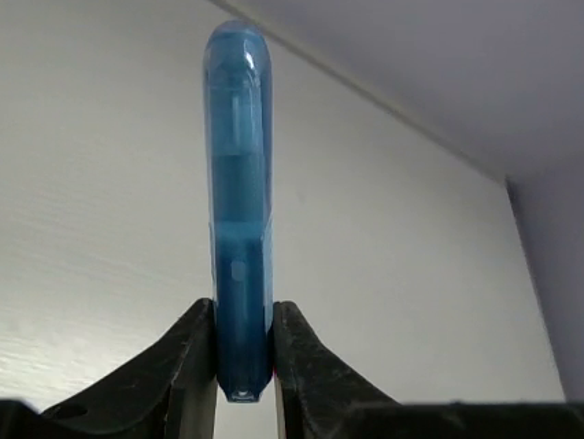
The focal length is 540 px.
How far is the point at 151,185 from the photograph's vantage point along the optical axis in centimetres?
39.7

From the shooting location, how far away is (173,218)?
397 millimetres

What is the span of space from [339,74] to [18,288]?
0.515m

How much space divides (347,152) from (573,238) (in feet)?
1.453

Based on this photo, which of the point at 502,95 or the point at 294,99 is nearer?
the point at 294,99

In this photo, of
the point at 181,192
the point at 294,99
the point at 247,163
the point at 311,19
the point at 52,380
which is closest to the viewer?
the point at 247,163

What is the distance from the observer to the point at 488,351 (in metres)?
0.626

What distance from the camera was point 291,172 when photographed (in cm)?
51.9

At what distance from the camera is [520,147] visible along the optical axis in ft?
2.863

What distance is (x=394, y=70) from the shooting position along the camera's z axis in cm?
71.0

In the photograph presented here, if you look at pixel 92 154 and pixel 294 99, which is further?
pixel 294 99

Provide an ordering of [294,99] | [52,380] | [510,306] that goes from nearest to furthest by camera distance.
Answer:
[52,380] < [294,99] < [510,306]

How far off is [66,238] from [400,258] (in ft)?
1.189

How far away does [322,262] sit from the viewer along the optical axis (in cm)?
49.3

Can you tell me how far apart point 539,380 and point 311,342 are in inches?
26.60

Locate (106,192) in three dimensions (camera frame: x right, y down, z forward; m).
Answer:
(-0.129, -0.018, 0.368)

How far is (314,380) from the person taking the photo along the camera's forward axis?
0.086 meters

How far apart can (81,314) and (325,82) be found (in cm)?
41.7

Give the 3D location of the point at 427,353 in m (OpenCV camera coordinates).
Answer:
(0.137, 0.136, 0.543)

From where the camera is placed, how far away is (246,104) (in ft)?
0.318

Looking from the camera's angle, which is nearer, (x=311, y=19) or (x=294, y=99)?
(x=294, y=99)

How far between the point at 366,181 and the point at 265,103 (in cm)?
51.0

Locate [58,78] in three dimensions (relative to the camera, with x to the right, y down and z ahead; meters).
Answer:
(-0.168, -0.101, 0.382)
